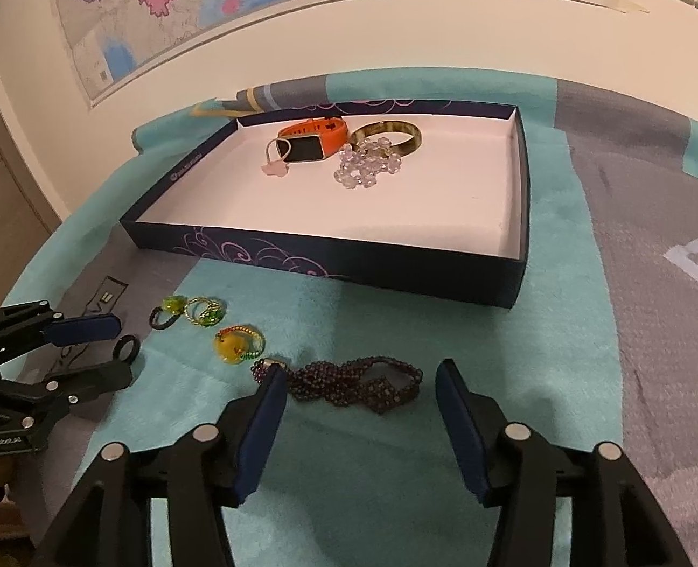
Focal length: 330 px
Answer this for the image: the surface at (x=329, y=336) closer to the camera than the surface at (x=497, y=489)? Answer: No.
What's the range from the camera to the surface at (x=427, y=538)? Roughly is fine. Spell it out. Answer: Nine centimetres.
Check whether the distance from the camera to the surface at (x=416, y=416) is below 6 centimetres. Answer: No.
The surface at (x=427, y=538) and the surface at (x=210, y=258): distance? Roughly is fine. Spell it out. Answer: Twenty-one centimetres.
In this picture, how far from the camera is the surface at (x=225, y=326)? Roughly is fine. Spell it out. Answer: Seventeen centimetres.
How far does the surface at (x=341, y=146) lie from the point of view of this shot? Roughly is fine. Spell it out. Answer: Twenty-seven centimetres.
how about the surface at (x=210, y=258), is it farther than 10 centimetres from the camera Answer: Yes.
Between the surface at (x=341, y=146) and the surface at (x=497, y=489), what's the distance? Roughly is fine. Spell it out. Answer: Twenty-seven centimetres.
